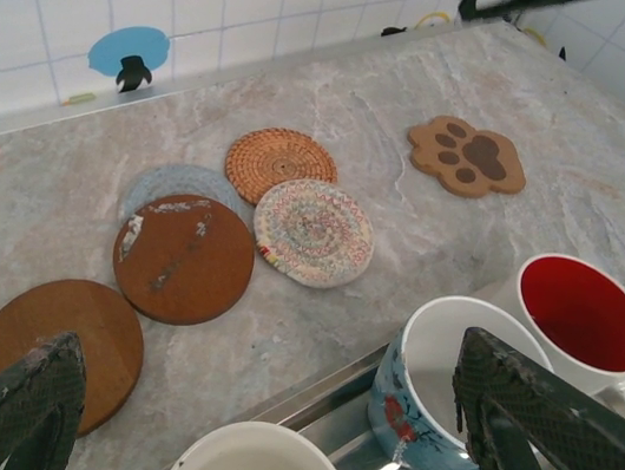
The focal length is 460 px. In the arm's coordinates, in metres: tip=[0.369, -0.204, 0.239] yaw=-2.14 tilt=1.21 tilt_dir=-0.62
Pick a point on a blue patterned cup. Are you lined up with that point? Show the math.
Blue patterned cup: at (442, 384)
Spot straight below the gripper: below the picture
Error right in the picture ≈ 0.151 m
Error up in the picture ≈ 0.078 m
Picture right, in the arm's axes = (cos(yaw), sin(yaw)) = (cos(-2.14), sin(-2.14)) = (-0.539, -0.842)
Picture up, in the arm's axes = (-sin(yaw), cos(yaw)) = (0.842, -0.539)
Move = error right × picture right + error up × picture up = 0.151 × (-0.539, -0.842) + 0.078 × (0.842, -0.539) = (-0.016, -0.169) m
Goal = tip + move = (0.369, -0.204) + (-0.016, -0.169) = (0.353, -0.373) m
Distance to move = √((-0.016)² + (-0.169)²) = 0.170 m
Lined up (within 0.02 m)? 0.170 ≥ 0.02, so no
